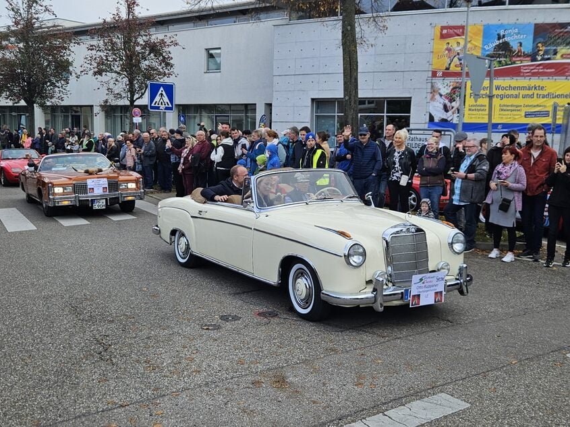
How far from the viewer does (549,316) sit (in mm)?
6066

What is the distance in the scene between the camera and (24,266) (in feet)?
26.2

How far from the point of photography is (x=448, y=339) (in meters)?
5.26

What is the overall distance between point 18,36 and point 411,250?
107 feet

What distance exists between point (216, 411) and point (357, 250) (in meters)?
2.15

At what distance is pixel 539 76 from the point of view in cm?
2052

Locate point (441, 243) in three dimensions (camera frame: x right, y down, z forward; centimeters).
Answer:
(166, 32, 589)

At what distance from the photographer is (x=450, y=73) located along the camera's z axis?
22.0 meters

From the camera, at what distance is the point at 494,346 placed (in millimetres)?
5095

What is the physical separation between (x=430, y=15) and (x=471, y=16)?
1609mm

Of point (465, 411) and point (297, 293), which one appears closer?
point (465, 411)

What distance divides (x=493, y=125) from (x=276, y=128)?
32.2 ft

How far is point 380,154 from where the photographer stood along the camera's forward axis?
1043 centimetres

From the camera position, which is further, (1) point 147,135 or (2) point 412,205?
(1) point 147,135

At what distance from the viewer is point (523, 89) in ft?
68.1

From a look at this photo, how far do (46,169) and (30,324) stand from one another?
28.4ft

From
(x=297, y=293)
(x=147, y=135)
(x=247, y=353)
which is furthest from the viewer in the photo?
(x=147, y=135)

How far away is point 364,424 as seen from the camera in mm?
3629

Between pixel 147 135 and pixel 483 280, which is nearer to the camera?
pixel 483 280

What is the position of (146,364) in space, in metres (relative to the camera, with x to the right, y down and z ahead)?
(-1.16, 1.26, 4.58)

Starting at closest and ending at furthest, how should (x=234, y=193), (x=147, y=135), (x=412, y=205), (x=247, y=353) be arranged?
(x=247, y=353) → (x=234, y=193) → (x=412, y=205) → (x=147, y=135)

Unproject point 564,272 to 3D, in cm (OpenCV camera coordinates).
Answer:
(409, 87, 817)

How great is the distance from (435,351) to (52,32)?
115 feet
